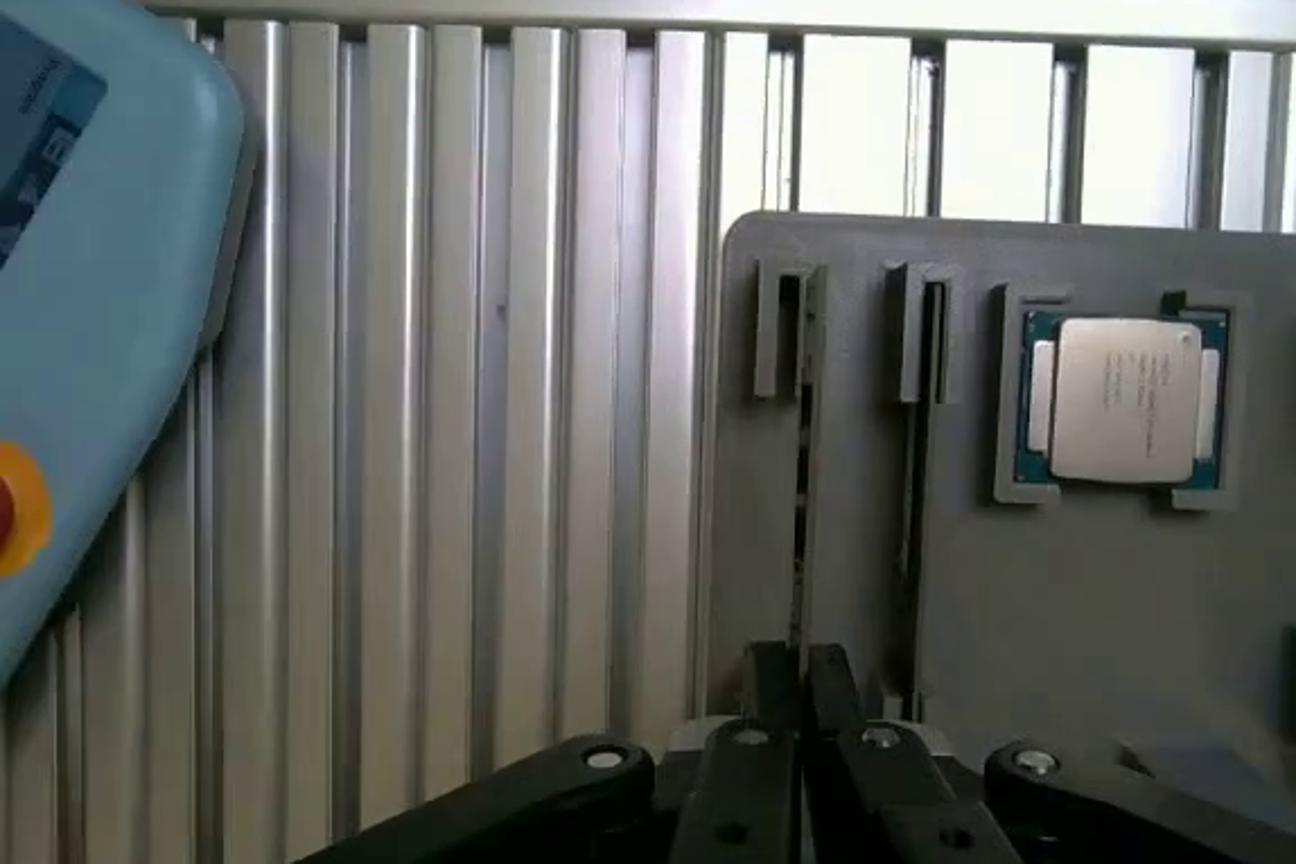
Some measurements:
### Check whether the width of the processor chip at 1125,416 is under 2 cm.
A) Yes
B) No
B)

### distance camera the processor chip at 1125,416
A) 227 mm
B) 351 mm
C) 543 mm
A)

